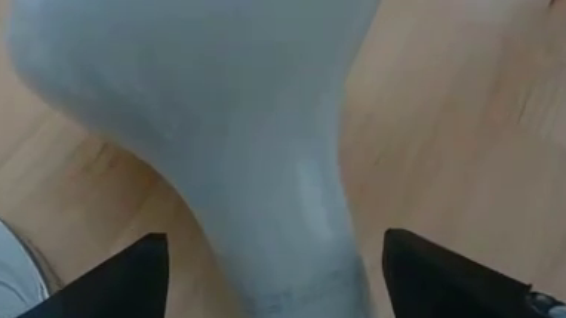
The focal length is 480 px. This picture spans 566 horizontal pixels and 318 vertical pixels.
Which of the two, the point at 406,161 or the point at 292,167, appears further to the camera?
the point at 406,161

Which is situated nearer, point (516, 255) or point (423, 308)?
point (423, 308)

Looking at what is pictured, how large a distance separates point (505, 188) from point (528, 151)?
16 mm

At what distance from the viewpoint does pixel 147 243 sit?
9.3cm

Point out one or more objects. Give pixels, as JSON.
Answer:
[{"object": "lightbulb", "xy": [197, 76]}]

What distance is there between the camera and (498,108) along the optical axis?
0.514 ft

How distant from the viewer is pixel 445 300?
8.5 centimetres

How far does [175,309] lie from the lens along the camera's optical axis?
11.4 cm

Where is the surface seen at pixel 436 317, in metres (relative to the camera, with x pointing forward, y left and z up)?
(0.087, -0.027, -0.028)

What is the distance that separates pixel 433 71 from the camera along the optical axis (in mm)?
159

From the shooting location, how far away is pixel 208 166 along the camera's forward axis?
0.103m

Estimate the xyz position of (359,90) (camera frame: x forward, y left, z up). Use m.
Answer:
(0.151, -0.023, 0.021)

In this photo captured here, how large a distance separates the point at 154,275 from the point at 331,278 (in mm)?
37

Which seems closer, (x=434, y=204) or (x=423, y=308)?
(x=423, y=308)

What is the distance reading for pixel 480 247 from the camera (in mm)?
136

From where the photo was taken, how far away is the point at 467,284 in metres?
0.081

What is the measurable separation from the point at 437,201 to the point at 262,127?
0.063 meters

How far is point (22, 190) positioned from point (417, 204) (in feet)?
0.349
